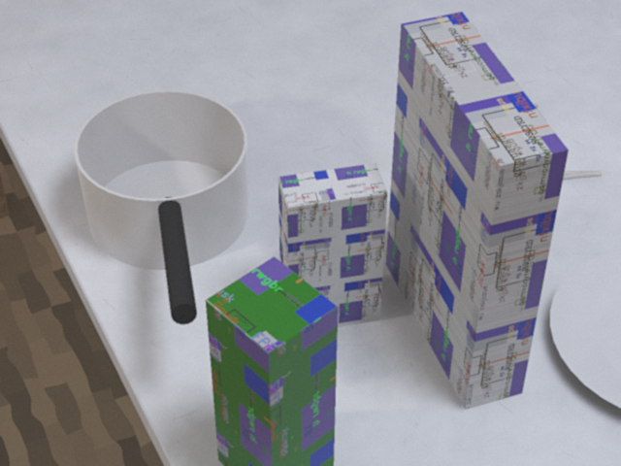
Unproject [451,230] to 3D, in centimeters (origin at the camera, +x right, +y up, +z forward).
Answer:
(11.8, 0.2, 103.9)

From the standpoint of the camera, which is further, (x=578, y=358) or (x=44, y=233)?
(x=44, y=233)

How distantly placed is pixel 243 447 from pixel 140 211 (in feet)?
0.91

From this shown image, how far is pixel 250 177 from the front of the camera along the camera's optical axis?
52.61 inches

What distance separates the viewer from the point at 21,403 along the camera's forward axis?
2.14 meters

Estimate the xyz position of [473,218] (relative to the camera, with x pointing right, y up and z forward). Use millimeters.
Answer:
(129, 11, 987)

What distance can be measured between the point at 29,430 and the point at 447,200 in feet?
4.16

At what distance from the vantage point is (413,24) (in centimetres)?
104.1

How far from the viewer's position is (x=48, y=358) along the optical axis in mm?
2212

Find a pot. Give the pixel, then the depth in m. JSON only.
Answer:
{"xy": [163, 164], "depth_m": 1.345}

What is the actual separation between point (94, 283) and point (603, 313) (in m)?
0.49

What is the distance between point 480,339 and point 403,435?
0.12 metres

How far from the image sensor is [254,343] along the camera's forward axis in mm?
902

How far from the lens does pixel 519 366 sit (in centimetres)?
109.4

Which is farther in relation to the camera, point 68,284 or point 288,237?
point 68,284

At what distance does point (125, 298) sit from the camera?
1.21 meters

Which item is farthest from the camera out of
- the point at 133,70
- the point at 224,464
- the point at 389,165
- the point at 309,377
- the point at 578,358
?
the point at 133,70

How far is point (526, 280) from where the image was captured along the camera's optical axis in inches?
39.92
